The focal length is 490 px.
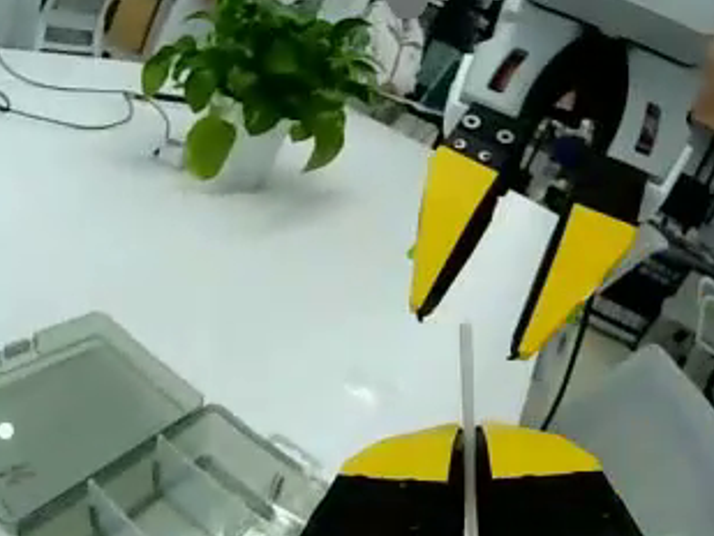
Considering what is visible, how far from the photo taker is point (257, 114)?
0.631 metres

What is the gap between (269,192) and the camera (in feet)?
2.486

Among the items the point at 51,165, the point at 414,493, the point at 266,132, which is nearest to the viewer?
the point at 414,493

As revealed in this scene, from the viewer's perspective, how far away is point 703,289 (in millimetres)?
1945

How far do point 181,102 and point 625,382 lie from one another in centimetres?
97.9

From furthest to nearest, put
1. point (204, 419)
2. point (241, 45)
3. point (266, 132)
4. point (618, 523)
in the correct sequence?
point (266, 132) > point (241, 45) > point (204, 419) > point (618, 523)

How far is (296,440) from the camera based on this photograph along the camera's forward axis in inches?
13.64

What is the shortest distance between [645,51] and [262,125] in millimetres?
567

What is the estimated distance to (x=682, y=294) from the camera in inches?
90.55

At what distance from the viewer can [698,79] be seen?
0.138 metres

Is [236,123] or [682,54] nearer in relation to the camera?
[682,54]

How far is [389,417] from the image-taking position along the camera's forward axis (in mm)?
406

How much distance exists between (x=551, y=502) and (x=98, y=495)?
0.218 m

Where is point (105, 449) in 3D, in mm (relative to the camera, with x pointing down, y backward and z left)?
(106, -241, 150)

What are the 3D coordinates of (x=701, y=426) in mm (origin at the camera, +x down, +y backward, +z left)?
(118, -259, -225)

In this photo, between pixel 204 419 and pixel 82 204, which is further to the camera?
pixel 82 204

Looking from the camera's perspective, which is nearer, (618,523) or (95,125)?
(618,523)

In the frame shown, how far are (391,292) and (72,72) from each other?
82.1 cm

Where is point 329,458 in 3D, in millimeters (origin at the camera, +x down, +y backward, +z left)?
(140, -341, 25)

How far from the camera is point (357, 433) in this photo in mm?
375

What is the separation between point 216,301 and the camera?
45.8cm

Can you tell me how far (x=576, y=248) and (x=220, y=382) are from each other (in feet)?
1.025

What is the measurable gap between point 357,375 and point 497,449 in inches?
13.97
